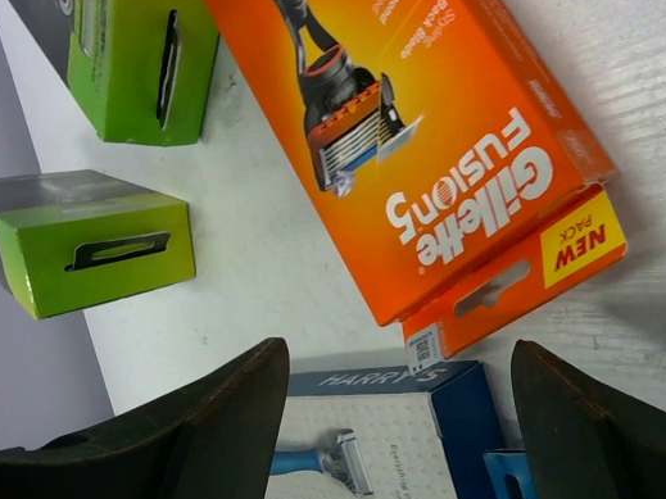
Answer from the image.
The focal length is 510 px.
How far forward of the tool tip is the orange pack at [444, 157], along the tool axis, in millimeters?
53 mm

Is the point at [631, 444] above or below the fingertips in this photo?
Below

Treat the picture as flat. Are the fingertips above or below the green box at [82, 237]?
Below

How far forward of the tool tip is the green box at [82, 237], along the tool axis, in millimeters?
124 mm

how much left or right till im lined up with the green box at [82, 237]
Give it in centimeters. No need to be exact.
18 cm to the left

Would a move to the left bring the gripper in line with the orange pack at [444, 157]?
No

